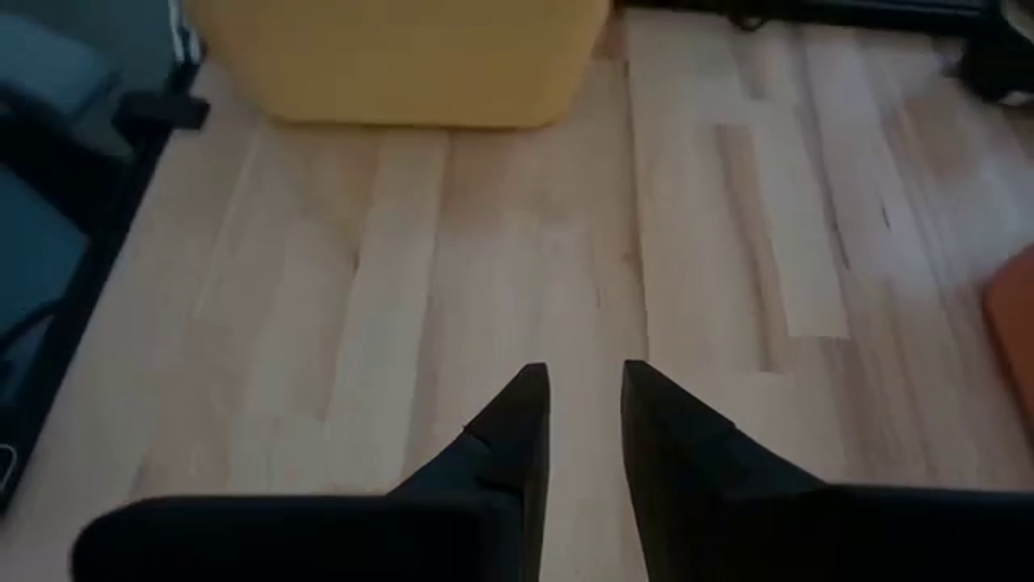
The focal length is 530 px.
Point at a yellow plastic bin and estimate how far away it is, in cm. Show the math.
Pixel: (472, 63)
Edges: (223, 63), (585, 63)
Apparent size = 585 - 223 = 362 px
Real size ~ 23.1 cm
Depth = focal length * real size / apparent size = 530 * 23.1 / 362 = 33.8 cm
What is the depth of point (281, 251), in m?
0.33
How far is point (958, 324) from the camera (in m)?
0.34
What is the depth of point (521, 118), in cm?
37.5
